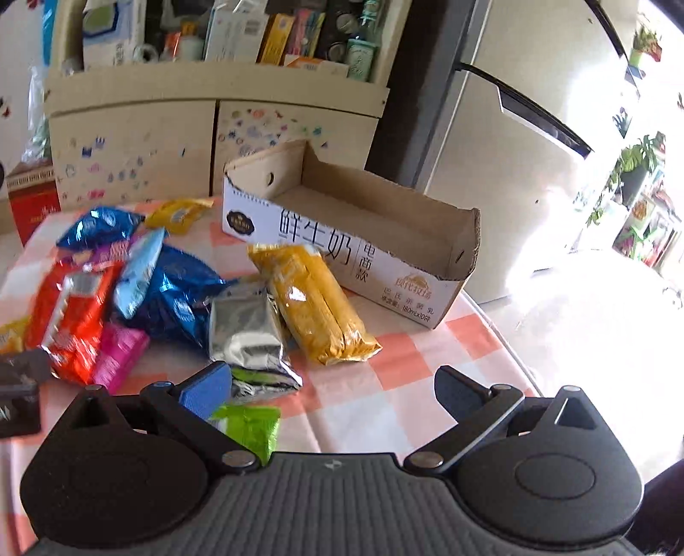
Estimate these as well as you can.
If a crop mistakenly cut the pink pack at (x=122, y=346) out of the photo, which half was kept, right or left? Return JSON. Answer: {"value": "right"}
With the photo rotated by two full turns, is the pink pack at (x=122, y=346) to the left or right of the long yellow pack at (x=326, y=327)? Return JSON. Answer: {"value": "left"}
